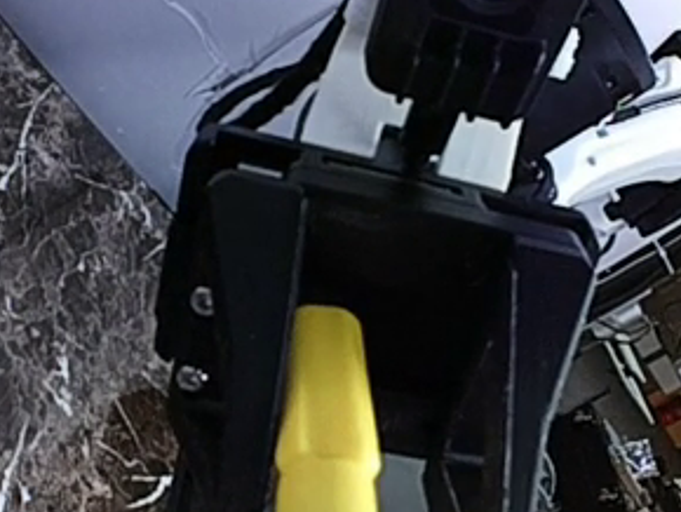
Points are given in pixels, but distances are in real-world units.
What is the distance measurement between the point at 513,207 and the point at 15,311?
15.23 inches

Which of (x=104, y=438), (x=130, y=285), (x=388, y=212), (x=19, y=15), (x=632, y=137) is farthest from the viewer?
(x=19, y=15)

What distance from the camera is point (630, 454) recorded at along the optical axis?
12.797 feet

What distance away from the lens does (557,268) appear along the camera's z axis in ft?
0.553

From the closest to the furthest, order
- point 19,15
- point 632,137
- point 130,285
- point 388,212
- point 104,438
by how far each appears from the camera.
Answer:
1. point 388,212
2. point 632,137
3. point 104,438
4. point 130,285
5. point 19,15

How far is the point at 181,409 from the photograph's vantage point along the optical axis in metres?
0.178

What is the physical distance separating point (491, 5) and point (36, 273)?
45.0cm

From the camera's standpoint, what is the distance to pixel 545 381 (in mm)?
149

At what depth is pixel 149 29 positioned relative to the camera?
2.348ft

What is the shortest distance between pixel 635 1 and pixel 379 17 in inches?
24.92

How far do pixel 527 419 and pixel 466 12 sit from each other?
7.6cm

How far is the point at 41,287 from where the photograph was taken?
1.704 ft

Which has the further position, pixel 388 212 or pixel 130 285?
pixel 130 285

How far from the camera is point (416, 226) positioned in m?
0.174

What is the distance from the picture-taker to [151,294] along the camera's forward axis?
0.637 m

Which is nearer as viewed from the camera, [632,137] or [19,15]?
[632,137]

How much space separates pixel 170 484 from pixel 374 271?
406 millimetres

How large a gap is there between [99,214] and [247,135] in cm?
47.5

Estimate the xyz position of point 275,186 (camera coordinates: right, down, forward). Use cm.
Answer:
(-1.3, -1.4, 16.3)

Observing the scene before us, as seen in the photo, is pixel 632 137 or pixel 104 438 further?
pixel 104 438

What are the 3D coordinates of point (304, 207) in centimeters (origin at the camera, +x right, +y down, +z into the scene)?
(-0.7, -1.0, 16.1)

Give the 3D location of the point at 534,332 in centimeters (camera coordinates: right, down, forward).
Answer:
(3.8, 1.5, 15.6)

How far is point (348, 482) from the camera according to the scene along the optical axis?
0.115 metres
